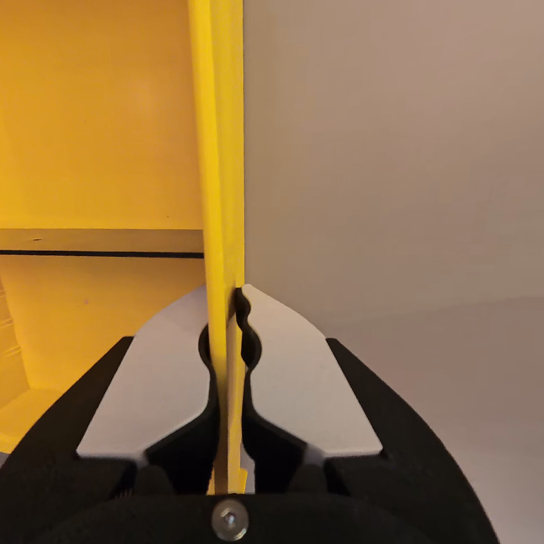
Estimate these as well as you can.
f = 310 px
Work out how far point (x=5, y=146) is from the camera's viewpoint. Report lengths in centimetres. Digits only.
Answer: 17.9
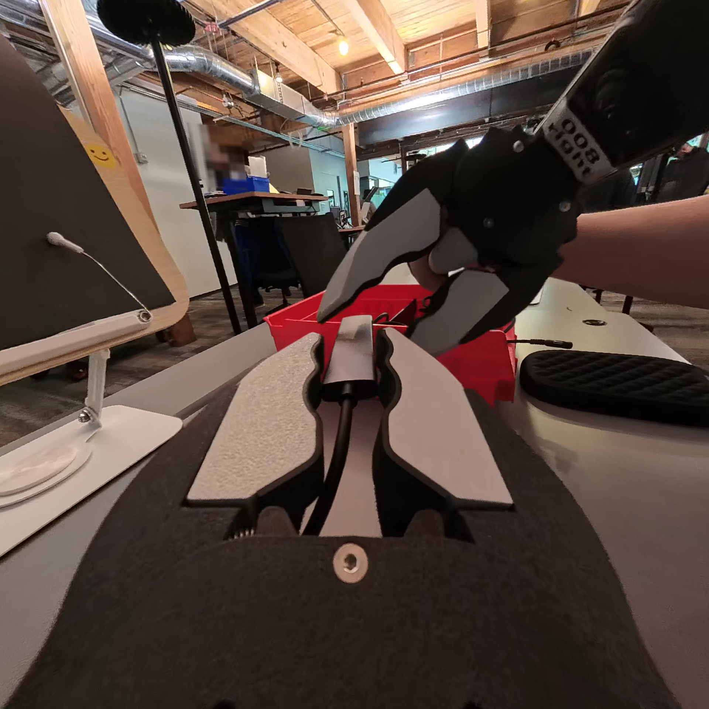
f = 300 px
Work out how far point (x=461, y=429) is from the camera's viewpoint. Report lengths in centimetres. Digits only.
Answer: 8.0
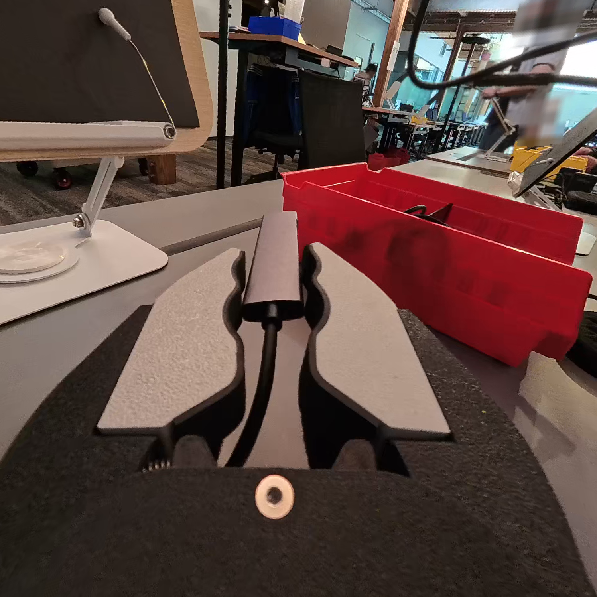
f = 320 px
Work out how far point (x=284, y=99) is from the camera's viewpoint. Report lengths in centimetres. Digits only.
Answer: 284.0
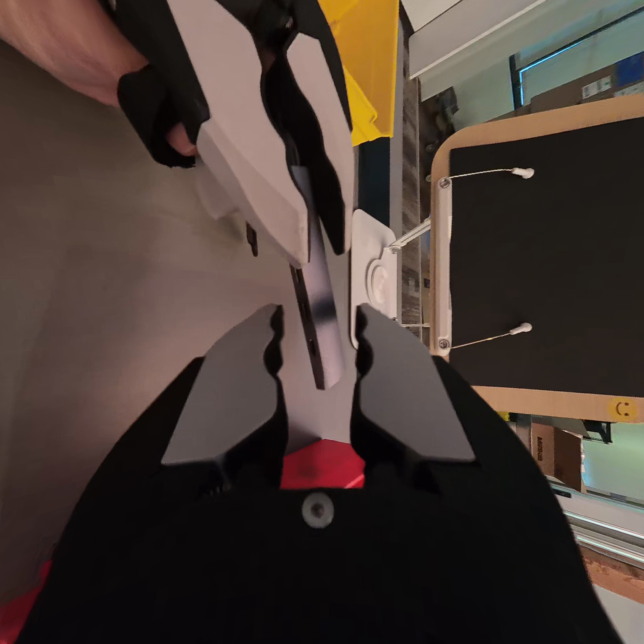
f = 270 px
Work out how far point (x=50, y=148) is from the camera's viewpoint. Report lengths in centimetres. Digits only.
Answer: 16.2
